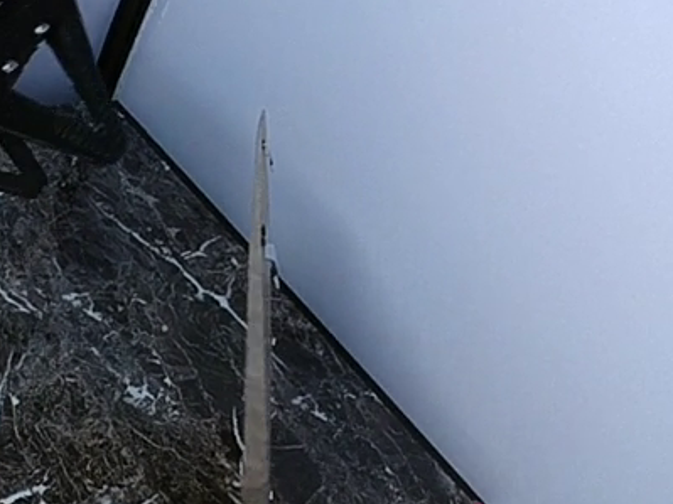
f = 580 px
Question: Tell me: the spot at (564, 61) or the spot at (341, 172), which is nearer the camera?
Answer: spot at (564, 61)

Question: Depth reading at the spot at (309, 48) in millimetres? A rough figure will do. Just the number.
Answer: 615

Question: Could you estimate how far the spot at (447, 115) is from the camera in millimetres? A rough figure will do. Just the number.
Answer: 562

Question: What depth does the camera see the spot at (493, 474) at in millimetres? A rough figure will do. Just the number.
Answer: 635

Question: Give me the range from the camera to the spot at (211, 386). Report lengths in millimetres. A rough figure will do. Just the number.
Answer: 531

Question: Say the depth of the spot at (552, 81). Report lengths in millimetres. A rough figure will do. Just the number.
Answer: 500

